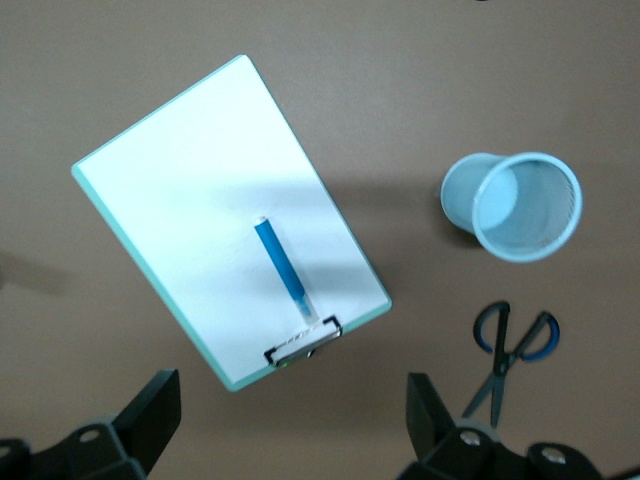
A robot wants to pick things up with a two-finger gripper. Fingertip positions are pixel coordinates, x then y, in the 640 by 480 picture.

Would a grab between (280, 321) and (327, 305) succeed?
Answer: No

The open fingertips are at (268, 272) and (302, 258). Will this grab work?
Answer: Yes

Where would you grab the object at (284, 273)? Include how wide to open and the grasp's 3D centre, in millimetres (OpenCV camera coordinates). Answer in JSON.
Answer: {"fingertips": [[269, 271], [299, 258]], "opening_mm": 37, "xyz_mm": [-41, 26, 426]}

